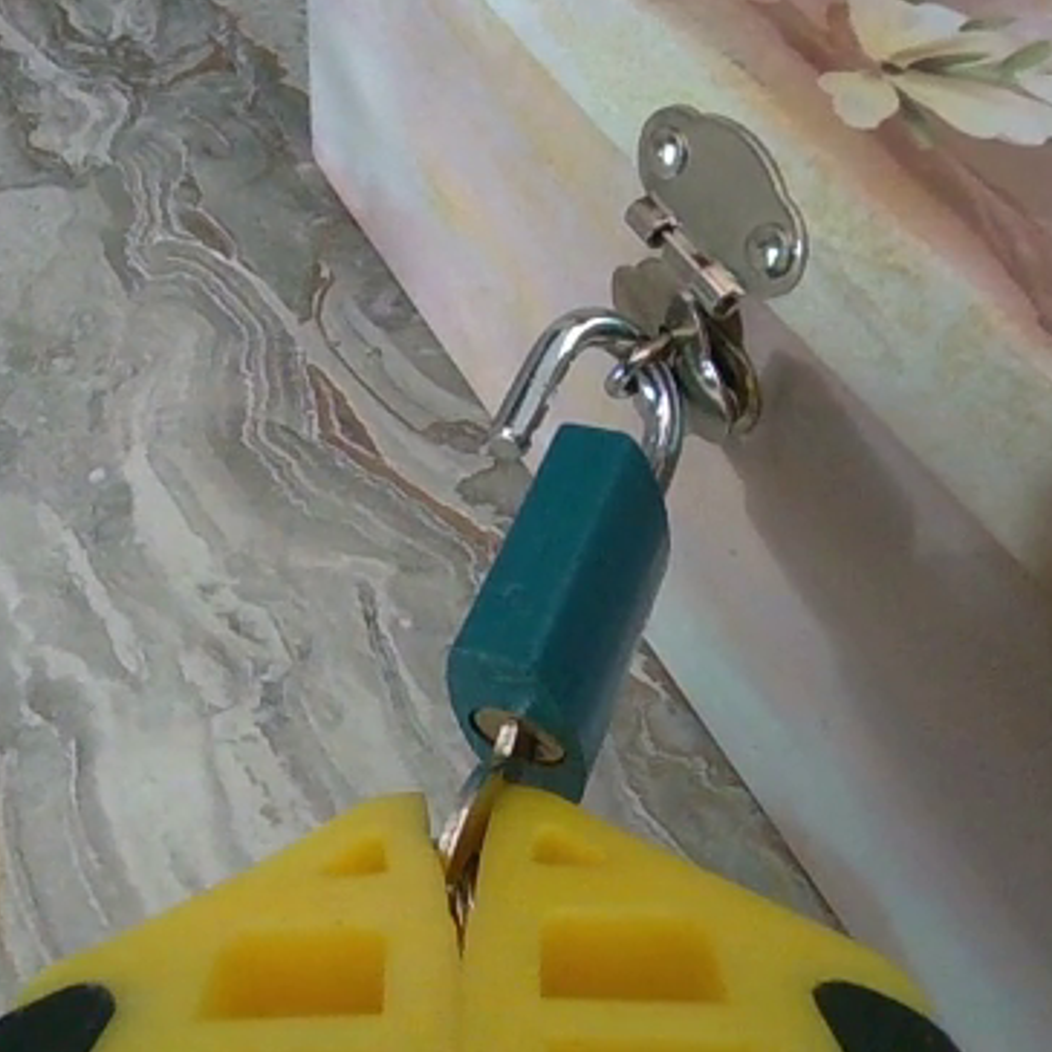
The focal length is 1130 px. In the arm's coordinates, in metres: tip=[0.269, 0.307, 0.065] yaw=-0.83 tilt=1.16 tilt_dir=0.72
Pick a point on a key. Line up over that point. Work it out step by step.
Key: at (495, 752)
Spot straight below the gripper: (437, 1015)
Error right in the image ≈ 0.003 m
Error up in the image ≈ 0.006 m
Image right, in the arm's axes = (cos(yaw), sin(yaw)) = (cos(-0.83), sin(-0.83)) = (0.675, -0.738)
Image up, in the arm's axes = (-sin(yaw), cos(yaw)) = (0.738, 0.675)
Move = error right × image right + error up × image up = 0.003 × (0.675, -0.738) + 0.006 × (0.738, 0.675) = (0.006, 0.002) m
Goal = tip + move = (0.269, 0.307) + (0.006, 0.002) = (0.275, 0.309) m
Distance to move = √(0.006² + 0.002²) = 0.006 m
Lined up already (within 0.02 m)? 0.006 < 0.02, so yes
